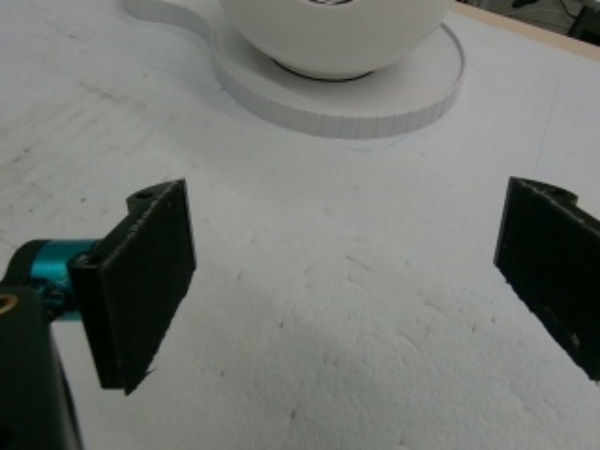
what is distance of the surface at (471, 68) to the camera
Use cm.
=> 28.1 cm.
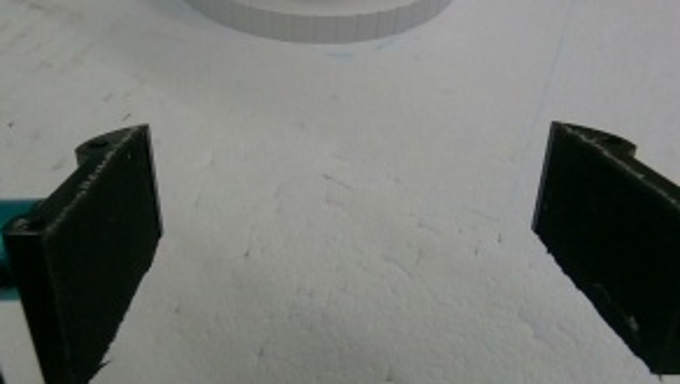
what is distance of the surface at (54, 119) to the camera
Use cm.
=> 19.1 cm.
